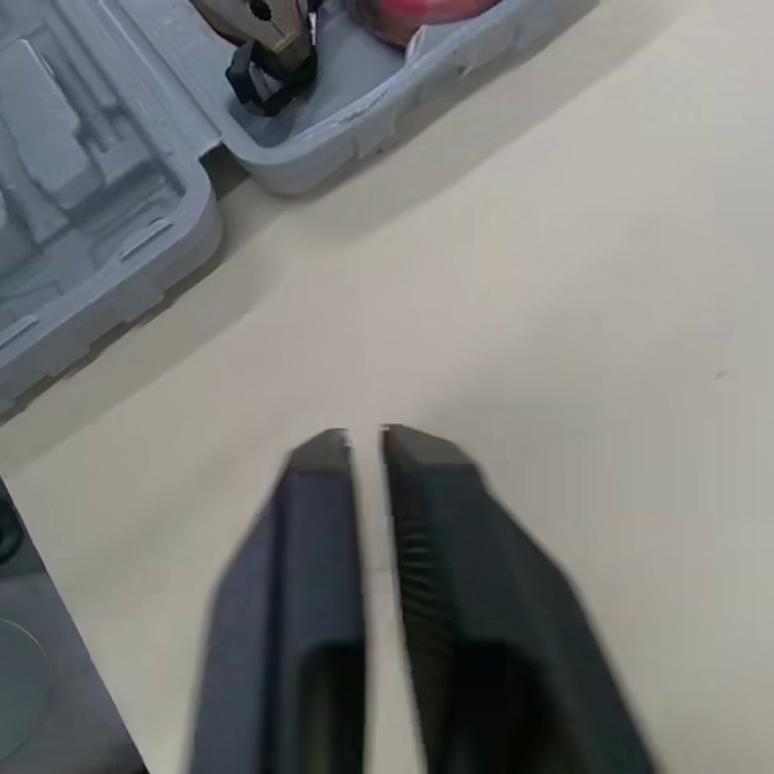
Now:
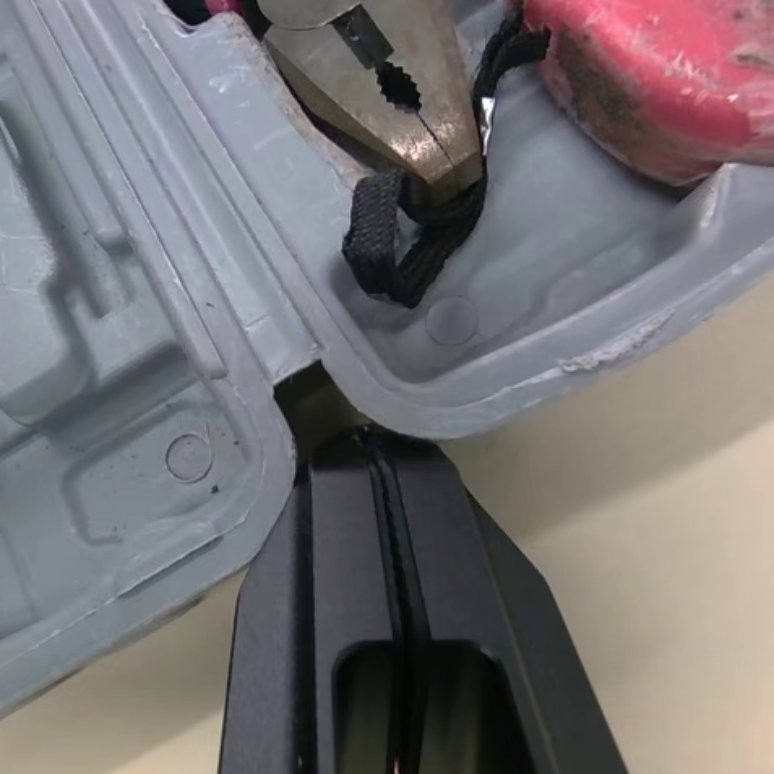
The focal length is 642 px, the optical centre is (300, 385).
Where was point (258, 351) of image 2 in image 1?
[189, 140]
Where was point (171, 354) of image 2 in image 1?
[147, 168]
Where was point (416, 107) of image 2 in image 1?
[269, 17]
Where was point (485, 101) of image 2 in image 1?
[311, 14]
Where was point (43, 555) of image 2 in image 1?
[80, 280]
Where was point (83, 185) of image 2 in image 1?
[92, 82]
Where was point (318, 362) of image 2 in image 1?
[222, 143]
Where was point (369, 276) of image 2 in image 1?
[241, 91]
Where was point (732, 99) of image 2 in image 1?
out of view
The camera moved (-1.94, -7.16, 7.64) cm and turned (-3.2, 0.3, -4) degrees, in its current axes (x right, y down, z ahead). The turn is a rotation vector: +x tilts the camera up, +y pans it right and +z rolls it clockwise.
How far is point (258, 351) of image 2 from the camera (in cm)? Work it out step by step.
Same point in image 1: (189, 140)
Lens distortion: small
With the camera's turn undone = (189, 140) rotated by (3.2, -0.3, 4) degrees = (202, 90)
Shift in y = 90 − 351 = -261 px
Pixels from centre = 90 − 385 = -295 px
Depth = (focal length × move down − pixels from centre × move ahead) / shift = (642 × (-7.16) − (-295) × 7.64) / (-261) = (-4596.72 − (-2253.8)) / (-261) = -2342.92 / (-261) = 9.0 cm
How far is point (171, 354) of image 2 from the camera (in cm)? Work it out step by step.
Same point in image 1: (147, 168)
Lens distortion: small
With the camera's turn undone = (147, 168) rotated by (3.2, -0.3, 4) degrees = (157, 116)
Shift in y = 116 − 354 = -238 px
Pixels from centre = 116 − 385 = -269 px
Depth = (focal length × move down − pixels from centre × move ahead) / shift = (642 × (-7.16) − (-269) × 7.64) / (-238) = (-4596.72 − (-2055.16)) / (-238) = -2541.56 / (-238) = 10.7 cm
